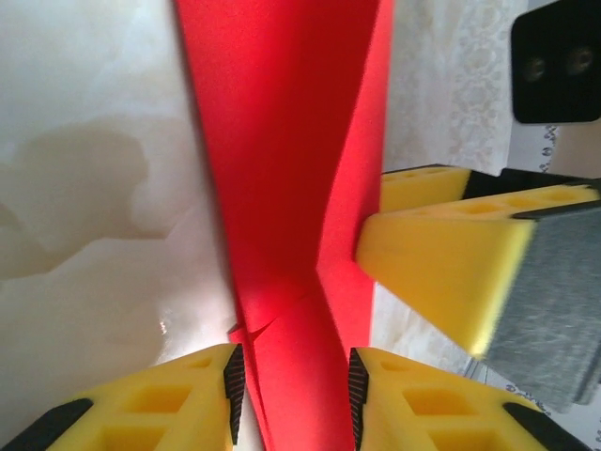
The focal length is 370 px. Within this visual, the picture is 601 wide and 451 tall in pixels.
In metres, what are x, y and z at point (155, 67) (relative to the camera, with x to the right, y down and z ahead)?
(-0.031, -0.037, 0.083)

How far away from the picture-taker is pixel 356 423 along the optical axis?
0.284 ft

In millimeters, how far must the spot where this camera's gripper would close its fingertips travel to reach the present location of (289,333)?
25

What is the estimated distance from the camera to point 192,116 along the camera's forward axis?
0.093 m

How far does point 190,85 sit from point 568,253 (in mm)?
98

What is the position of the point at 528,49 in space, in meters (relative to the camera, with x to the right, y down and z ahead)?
(0.093, -0.071, 0.145)

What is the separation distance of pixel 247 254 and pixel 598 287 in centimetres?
9.0

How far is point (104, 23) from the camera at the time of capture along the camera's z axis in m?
0.073

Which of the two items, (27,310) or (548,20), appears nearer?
(27,310)

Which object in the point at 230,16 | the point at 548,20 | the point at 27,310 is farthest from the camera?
the point at 548,20

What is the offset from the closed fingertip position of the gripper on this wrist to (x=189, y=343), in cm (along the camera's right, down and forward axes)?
(-3.0, -0.2, 0.8)

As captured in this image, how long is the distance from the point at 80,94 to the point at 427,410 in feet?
0.301

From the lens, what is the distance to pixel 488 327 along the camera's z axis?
8.5 cm

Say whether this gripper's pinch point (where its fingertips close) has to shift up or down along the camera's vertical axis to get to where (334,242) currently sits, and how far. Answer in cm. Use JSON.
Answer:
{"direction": "up", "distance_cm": 3.0}

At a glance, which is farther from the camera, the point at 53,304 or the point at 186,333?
the point at 186,333

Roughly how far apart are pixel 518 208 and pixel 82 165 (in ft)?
0.335

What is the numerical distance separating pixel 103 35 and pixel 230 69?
0.099ft

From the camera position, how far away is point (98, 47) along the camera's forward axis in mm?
73

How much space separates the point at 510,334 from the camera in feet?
0.284

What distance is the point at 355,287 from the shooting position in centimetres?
11.6

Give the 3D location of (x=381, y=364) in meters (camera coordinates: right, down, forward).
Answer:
(0.019, 0.029, 0.079)

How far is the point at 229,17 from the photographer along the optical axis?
9.0cm

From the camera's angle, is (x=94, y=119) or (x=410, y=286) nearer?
(x=94, y=119)

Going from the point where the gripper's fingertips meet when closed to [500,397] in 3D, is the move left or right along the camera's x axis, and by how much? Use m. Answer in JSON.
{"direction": "right", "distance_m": 0.036}

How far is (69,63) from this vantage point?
0.227 ft

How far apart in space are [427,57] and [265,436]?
216mm

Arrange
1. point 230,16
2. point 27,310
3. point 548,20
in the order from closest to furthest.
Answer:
point 27,310, point 230,16, point 548,20
